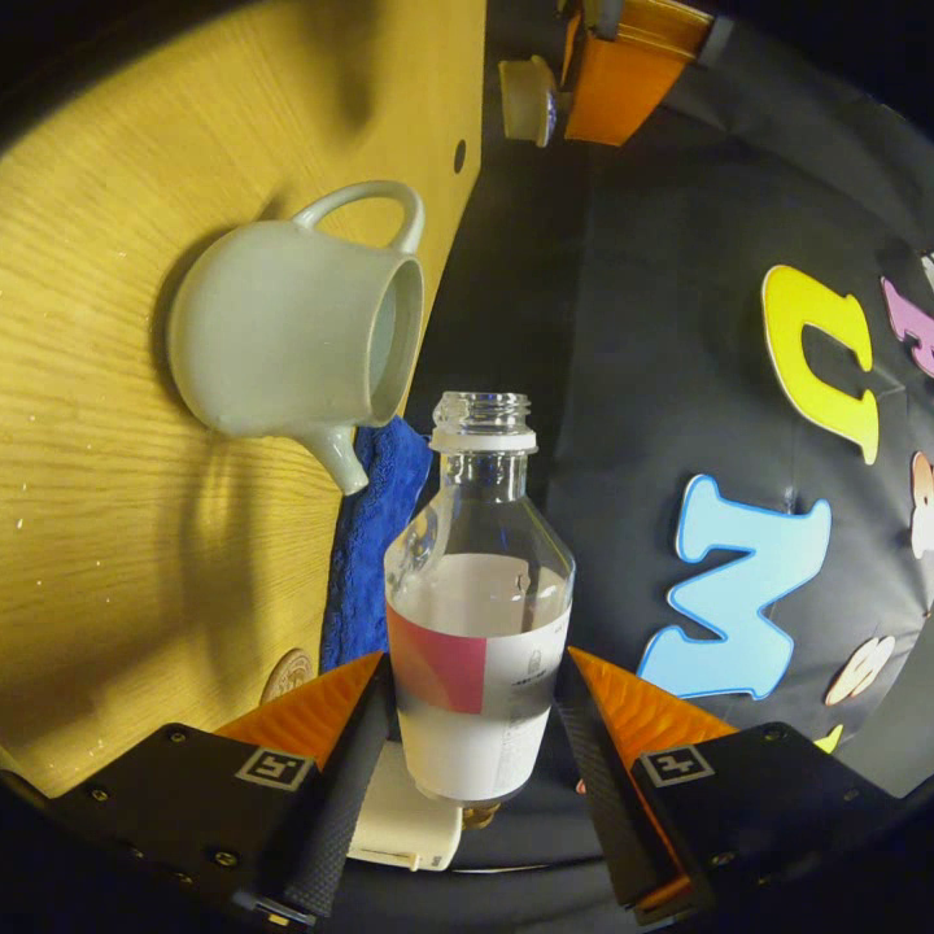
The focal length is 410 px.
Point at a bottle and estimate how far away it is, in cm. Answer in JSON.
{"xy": [478, 562], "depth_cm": 10.2}
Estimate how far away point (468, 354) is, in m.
0.451
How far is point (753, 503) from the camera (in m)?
0.444
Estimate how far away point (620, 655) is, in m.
0.454
